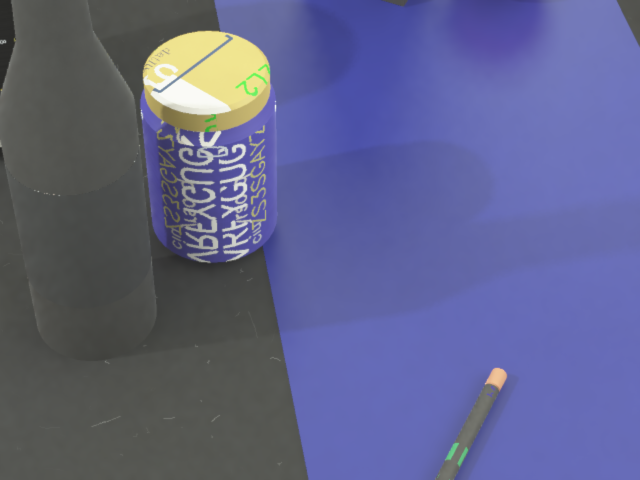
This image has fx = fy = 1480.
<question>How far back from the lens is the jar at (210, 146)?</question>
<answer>0.699 m</answer>
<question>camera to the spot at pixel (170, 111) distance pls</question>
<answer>0.692 m</answer>
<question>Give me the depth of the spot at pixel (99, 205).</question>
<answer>0.647 m</answer>
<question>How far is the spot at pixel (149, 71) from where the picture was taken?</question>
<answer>0.705 m</answer>
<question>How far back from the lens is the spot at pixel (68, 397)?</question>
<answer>0.707 m</answer>
